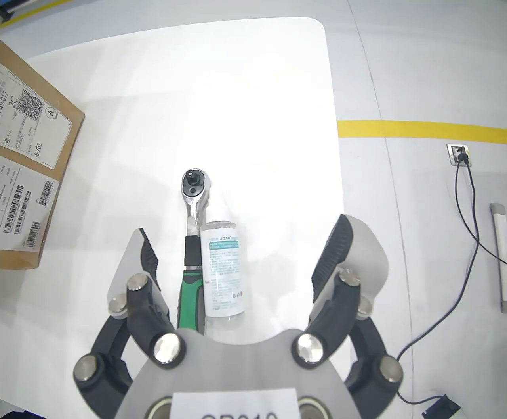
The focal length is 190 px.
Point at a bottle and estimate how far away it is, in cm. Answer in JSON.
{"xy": [222, 270], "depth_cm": 18.6}
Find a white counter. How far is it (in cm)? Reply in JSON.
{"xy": [258, 98], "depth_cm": 26.8}
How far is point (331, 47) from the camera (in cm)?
111.3
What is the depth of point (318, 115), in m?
0.257
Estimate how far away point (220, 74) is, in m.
0.282
